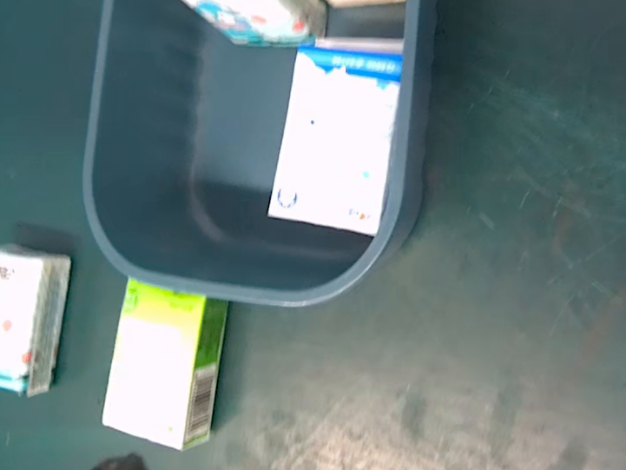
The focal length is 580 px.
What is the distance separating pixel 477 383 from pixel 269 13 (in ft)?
0.64

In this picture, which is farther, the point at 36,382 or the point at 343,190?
the point at 36,382

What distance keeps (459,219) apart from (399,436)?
0.337 feet

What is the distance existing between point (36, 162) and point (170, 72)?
0.439ft

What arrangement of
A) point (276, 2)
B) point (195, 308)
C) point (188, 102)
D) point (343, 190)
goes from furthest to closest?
point (188, 102)
point (195, 308)
point (276, 2)
point (343, 190)

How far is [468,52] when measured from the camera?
28.1 centimetres

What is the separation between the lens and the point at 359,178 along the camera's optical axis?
0.818 feet

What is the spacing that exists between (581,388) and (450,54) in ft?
0.53

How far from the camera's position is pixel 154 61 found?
0.32 meters

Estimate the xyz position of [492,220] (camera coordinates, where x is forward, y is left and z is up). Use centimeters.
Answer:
(27.4, -8.8, 0.7)

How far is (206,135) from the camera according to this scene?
1.139 feet

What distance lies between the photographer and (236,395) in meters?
0.34

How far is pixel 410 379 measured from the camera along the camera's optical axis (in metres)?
0.29

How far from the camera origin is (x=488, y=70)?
0.28m

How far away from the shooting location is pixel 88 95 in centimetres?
39.6

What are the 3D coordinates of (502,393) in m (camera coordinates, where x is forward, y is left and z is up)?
(0.270, -0.090, -0.068)

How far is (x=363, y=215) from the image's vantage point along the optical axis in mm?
247

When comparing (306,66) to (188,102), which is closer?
(306,66)

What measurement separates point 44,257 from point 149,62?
0.449 ft

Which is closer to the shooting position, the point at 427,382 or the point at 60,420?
the point at 427,382

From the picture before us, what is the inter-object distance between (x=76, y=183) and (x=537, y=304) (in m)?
0.29

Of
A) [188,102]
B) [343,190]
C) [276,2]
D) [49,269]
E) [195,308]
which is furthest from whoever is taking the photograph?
[49,269]

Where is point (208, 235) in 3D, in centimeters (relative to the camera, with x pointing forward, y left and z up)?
(33.2, 5.3, 0.2)
